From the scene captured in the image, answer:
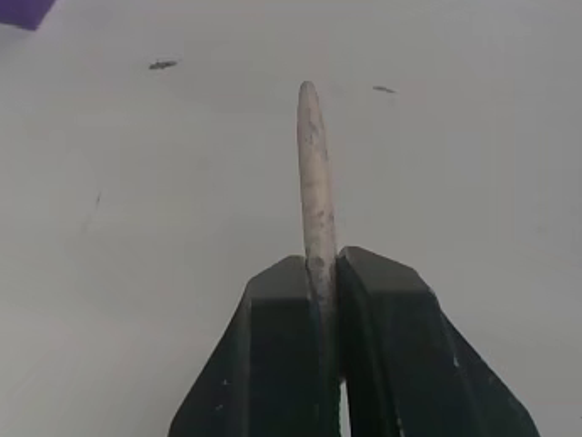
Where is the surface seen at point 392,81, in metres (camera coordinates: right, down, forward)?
(0.028, -0.038, 0.185)

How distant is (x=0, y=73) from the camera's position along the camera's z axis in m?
0.17

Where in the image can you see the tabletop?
(483, 31)

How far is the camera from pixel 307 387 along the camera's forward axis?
2.64 inches

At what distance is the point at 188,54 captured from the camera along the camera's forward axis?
0.18 metres

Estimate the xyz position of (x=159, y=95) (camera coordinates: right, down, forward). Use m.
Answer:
(-0.035, -0.033, 0.176)

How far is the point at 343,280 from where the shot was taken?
0.291 feet

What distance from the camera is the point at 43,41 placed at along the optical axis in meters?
0.18

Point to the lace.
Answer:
(309, 174)

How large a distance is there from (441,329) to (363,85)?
120 mm

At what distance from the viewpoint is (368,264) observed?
3.51 inches

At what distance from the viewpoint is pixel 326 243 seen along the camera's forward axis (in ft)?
0.32

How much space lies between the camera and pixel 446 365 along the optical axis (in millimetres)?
70
